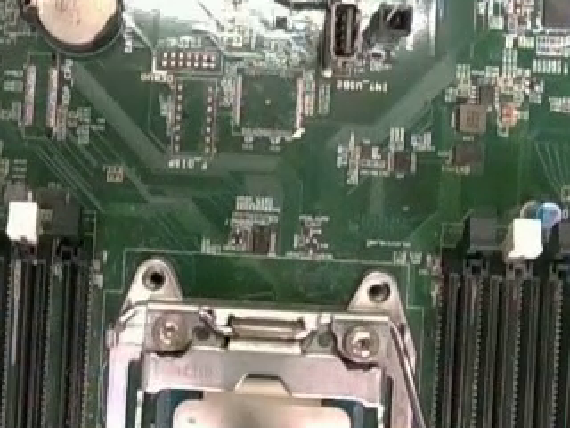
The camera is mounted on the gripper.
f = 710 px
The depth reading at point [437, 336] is eighteen centimetres.
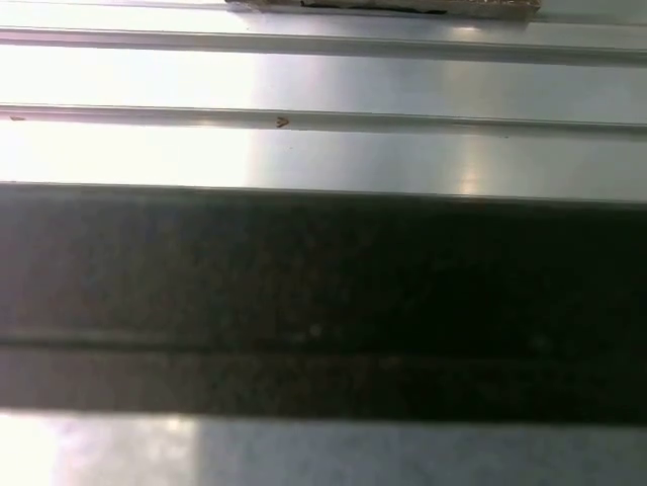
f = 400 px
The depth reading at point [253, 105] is twenty centimetres.
